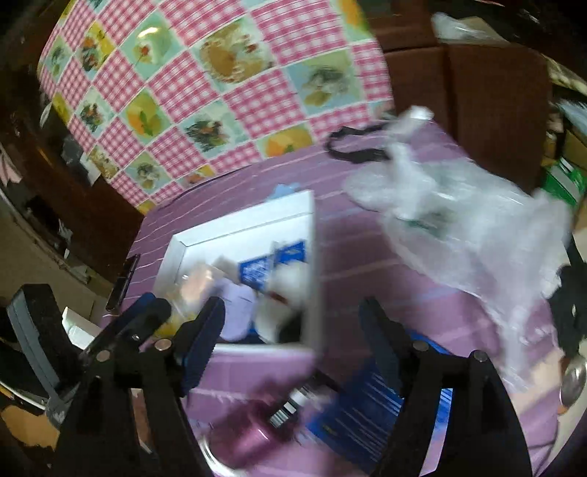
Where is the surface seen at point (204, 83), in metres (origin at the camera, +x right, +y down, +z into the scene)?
(-0.160, -0.294, 0.320)

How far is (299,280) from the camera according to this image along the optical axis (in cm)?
20.3

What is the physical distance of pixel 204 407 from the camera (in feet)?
0.654

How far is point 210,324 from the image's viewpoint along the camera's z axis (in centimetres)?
9.1

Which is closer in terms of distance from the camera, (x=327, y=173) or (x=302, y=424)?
(x=302, y=424)

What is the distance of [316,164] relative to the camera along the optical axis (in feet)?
1.258

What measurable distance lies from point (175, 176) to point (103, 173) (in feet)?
0.884

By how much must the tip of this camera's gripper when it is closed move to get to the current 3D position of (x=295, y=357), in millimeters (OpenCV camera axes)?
(3, 77, 75)

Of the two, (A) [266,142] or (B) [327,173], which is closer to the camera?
(B) [327,173]

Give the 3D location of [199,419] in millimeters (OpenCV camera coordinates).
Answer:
(-109, 212, 190)

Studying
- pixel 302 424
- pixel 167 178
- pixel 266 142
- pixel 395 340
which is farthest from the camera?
pixel 167 178

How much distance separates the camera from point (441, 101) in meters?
0.315

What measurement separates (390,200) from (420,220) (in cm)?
4.1

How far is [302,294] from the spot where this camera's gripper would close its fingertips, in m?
0.069

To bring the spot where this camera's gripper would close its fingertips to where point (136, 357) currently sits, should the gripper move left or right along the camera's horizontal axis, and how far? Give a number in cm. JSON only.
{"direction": "left", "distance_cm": 5.9}

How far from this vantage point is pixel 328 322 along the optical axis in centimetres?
21.3

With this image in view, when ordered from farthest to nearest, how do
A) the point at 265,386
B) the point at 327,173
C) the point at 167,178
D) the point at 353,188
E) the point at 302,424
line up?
the point at 167,178 > the point at 327,173 > the point at 353,188 > the point at 265,386 > the point at 302,424

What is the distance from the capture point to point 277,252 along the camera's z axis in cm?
28.9

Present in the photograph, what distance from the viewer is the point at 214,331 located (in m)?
0.095

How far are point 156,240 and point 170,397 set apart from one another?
0.552 metres

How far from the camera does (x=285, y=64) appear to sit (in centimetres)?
29.7

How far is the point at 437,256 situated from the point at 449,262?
0.012 m

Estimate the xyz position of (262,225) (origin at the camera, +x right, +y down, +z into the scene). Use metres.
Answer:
(-0.044, -0.026, 0.343)

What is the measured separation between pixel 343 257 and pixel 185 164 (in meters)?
0.448

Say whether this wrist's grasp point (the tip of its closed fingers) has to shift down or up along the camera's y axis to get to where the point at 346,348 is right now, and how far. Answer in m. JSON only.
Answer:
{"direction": "down", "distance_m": 0.062}

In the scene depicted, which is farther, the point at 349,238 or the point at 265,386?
the point at 349,238

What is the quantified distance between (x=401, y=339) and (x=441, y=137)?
1.202ft
